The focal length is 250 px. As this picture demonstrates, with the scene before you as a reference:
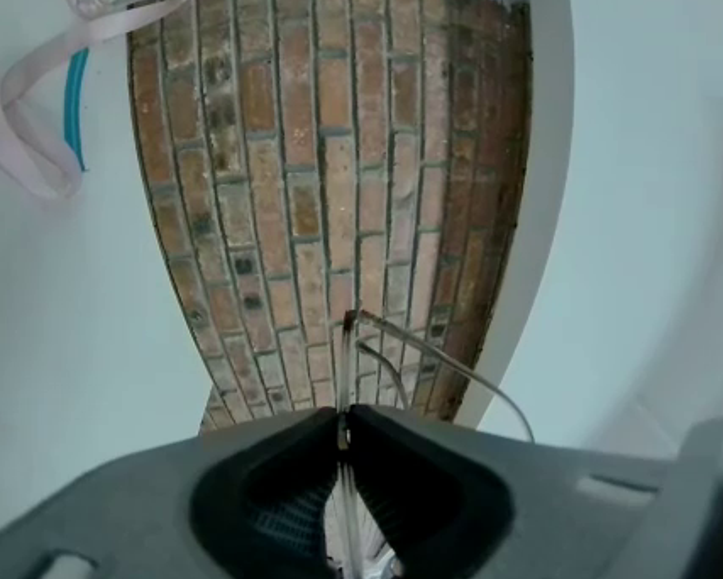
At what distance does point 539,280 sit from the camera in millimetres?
420

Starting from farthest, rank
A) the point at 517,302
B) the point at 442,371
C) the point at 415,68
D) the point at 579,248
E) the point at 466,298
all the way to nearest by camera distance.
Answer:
1. the point at 442,371
2. the point at 466,298
3. the point at 517,302
4. the point at 579,248
5. the point at 415,68

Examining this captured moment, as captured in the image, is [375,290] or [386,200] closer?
[386,200]

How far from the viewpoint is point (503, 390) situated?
56.9cm

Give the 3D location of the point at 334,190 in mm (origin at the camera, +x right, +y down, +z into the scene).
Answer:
(-44, -167, 411)

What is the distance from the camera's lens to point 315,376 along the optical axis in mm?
607

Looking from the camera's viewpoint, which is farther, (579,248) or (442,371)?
(442,371)

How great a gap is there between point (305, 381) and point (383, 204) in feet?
1.50

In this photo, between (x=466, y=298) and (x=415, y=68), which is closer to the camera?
(x=415, y=68)

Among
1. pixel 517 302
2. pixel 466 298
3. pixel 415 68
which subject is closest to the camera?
pixel 415 68

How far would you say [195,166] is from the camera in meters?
0.34

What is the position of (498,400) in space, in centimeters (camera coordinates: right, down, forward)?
(36.2, 29.1, 60.5)

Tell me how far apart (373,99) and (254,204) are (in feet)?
0.85

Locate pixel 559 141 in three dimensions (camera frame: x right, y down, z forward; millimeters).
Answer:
(319, -234, 320)

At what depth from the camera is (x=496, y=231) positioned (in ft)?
1.72

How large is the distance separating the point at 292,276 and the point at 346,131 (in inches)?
10.70

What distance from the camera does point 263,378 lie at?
1.887 feet

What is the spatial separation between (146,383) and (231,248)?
266 millimetres

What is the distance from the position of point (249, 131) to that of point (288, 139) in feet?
0.20

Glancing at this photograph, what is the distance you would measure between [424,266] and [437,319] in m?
0.15

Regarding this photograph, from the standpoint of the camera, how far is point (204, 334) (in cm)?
48.2

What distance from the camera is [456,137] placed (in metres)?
0.41

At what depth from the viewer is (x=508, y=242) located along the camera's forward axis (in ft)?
1.78
